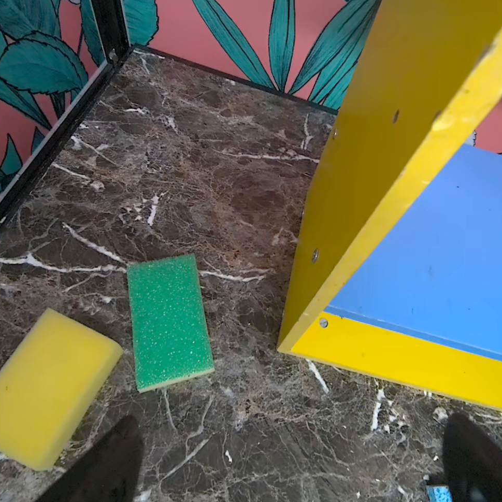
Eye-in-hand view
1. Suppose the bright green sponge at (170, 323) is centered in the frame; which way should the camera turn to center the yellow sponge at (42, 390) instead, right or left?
left
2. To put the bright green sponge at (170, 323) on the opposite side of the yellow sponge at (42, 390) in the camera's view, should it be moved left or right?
left
